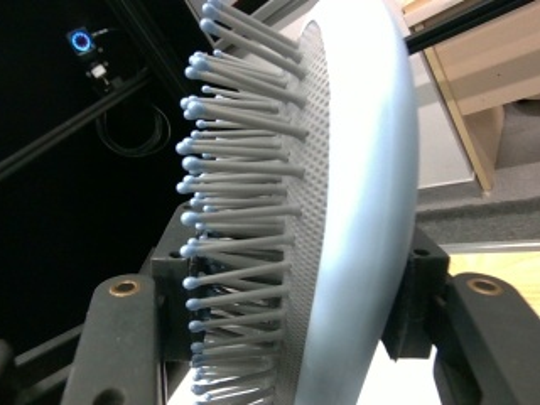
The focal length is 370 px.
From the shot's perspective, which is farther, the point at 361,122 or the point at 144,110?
the point at 144,110

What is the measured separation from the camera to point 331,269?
6.6 cm

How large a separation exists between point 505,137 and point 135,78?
151.0cm

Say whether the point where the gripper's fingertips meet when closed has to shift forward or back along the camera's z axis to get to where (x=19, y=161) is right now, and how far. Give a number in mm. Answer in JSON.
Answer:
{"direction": "forward", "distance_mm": 903}

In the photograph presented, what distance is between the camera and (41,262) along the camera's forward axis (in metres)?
1.085

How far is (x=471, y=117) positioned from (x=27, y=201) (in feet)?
4.931

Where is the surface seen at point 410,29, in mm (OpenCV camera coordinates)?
(421, -519, 1113)

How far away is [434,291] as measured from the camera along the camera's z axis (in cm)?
8.0

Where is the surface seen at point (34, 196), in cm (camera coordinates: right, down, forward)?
(-72.2, -1.8, 108.5)

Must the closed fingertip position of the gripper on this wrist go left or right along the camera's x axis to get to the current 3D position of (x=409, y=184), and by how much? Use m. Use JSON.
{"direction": "right", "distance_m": 0.020}

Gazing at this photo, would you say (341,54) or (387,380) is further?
(387,380)

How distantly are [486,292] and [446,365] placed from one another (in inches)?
0.65

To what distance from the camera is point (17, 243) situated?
41.03 inches

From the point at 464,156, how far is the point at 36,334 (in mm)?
1526

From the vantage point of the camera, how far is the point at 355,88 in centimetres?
6.2

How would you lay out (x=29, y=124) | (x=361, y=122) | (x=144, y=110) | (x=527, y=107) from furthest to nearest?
(x=527, y=107) → (x=144, y=110) → (x=29, y=124) → (x=361, y=122)

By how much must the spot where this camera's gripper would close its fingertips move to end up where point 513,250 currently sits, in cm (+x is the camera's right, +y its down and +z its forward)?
(25.6, 4.5, 28.9)

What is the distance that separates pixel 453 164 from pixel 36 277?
1.452 m

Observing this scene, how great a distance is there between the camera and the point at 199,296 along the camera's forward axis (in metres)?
0.080

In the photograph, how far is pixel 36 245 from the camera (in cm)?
107.8

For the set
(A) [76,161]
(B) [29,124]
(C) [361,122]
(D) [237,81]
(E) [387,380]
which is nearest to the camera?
(C) [361,122]

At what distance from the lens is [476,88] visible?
1.197 metres

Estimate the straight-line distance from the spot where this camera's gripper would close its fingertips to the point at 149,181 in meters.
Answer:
1.333

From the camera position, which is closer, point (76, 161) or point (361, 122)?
point (361, 122)

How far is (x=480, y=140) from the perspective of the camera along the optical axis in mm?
1365

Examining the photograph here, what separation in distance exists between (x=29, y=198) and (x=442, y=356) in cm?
125.8

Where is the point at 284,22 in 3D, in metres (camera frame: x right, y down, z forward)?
(0.050, -0.644, 1.313)
